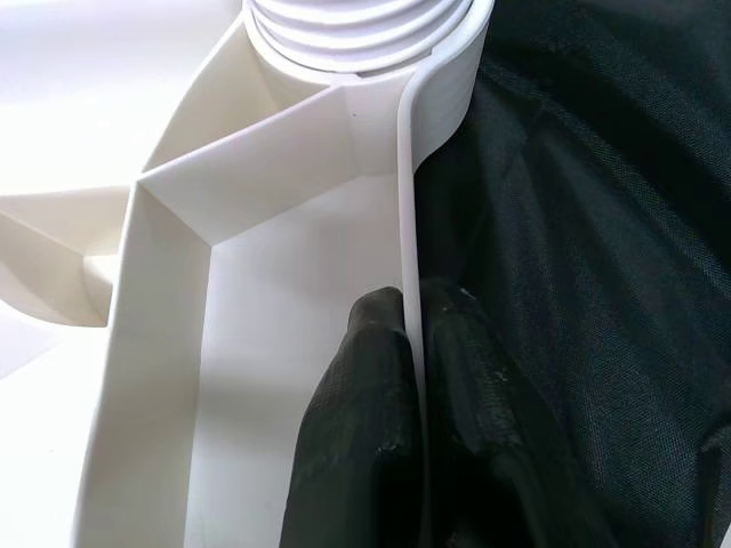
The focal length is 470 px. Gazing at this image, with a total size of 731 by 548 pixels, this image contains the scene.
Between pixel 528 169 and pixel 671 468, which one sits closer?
pixel 671 468

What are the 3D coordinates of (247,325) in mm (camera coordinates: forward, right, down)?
(140, -37, 16)

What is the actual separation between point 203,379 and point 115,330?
1.44 inches

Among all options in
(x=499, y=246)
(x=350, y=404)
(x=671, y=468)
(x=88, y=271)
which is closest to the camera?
(x=350, y=404)

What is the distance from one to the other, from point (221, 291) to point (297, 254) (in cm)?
2.7

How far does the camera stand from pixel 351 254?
137mm

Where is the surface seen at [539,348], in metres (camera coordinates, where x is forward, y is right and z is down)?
(0.112, 0.042, 0.019)

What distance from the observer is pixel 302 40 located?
114 mm

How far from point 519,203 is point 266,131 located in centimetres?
7.2

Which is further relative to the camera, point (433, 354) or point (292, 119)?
point (292, 119)

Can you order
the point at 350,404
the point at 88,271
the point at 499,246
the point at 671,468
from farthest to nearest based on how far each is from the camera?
the point at 88,271, the point at 499,246, the point at 671,468, the point at 350,404

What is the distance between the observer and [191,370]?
0.132 meters

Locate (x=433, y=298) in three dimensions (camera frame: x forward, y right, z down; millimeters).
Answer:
(77, 11, 4)

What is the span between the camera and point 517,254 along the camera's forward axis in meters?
0.123

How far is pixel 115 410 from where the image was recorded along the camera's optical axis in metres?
0.100

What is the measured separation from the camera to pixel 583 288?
0.383 ft

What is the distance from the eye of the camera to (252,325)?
139 mm

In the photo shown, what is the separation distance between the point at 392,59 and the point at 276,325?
0.079 metres

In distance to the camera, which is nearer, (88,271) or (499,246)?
(499,246)

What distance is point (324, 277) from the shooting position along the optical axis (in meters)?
0.137

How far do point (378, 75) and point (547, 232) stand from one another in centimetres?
6.0

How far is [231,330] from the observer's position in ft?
0.460

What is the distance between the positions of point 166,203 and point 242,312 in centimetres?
3.8
